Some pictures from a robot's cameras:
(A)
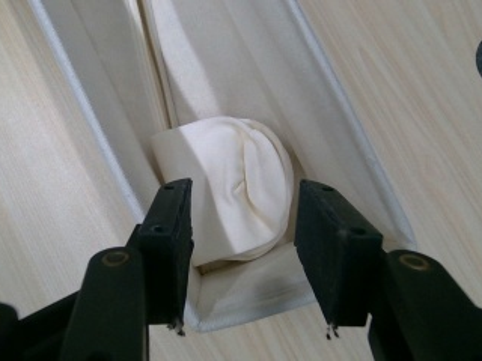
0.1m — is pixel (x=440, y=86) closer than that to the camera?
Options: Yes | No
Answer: No
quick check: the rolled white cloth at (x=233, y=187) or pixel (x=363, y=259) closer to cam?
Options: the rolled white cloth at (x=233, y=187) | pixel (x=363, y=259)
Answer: pixel (x=363, y=259)
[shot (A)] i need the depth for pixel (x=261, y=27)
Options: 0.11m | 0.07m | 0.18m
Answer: 0.18m
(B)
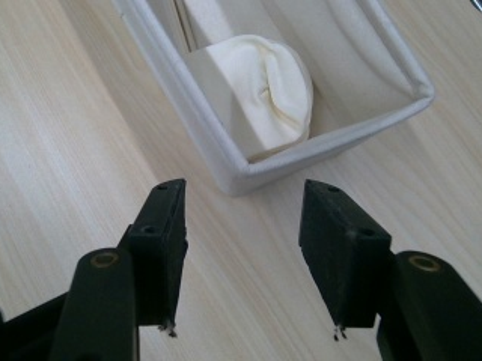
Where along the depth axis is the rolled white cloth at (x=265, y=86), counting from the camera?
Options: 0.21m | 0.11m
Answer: 0.21m
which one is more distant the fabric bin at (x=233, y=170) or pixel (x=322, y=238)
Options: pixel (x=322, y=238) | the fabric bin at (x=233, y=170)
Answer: the fabric bin at (x=233, y=170)
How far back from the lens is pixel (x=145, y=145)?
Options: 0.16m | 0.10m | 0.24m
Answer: 0.24m
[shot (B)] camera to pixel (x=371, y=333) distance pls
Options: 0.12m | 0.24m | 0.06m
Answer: 0.24m
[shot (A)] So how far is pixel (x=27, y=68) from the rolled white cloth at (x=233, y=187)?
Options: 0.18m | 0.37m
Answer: 0.18m
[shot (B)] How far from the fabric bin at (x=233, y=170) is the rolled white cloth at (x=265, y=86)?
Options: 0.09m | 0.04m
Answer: 0.09m
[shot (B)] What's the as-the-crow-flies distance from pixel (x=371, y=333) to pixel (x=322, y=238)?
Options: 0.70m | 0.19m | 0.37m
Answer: 0.19m
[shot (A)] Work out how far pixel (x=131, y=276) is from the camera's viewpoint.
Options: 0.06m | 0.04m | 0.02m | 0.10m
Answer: 0.06m
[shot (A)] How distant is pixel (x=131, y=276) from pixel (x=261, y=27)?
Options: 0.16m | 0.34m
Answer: 0.16m
